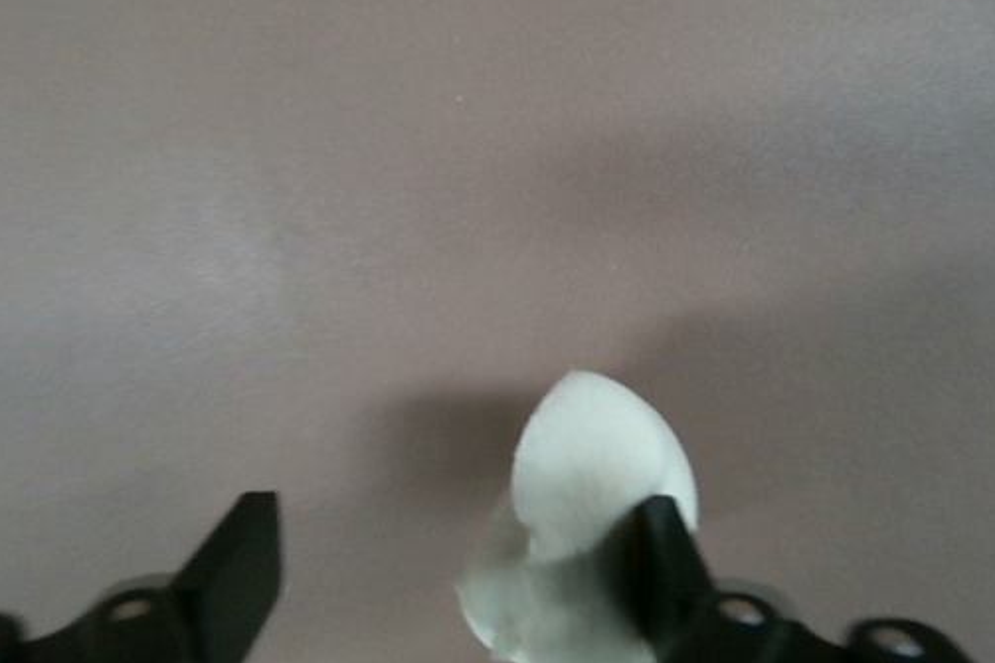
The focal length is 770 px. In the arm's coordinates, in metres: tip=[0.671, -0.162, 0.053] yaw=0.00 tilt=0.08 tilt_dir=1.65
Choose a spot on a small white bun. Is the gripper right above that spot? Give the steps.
Small white bun: pixel (582, 531)
Going straight down, the gripper lands at: (470, 475)
Error right in the image: about 0.025 m
Error up in the image: about 0.009 m, ignoring height (the point only appears below the landing spot because of the viewpoint)
Image right, in the arm's axes = (cos(yaw), sin(yaw)) = (cos(0.00), sin(0.00)) = (1.000, 0.000)
Image up, in the arm's axes = (-sin(yaw), cos(yaw)) = (0.000, 1.000)
Move = error right * image right + error up * image up = 0.025 * (1.000, 0.000) + 0.009 * (0.000, 1.000) = (0.025, 0.009) m
New position = tip + move = (0.671, -0.162) + (0.025, 0.009) = (0.696, -0.153) m
Length of the move = sqrt(0.025^2 + 0.009^2) = 0.027 m
Lined up (within 0.02 m)? 0.027 >= 0.02, so no
